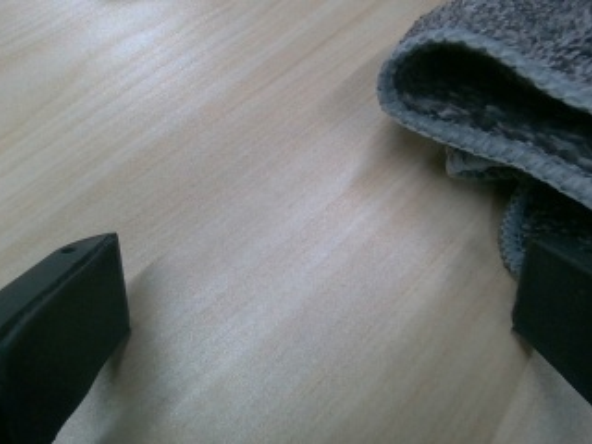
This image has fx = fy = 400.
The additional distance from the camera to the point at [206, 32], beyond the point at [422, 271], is 3.7 cm.
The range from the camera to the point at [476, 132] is 9.4 cm.
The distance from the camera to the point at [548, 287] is 7.8 cm.
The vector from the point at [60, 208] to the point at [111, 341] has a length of 5.1 cm.
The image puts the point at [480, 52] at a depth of 8.7 cm.
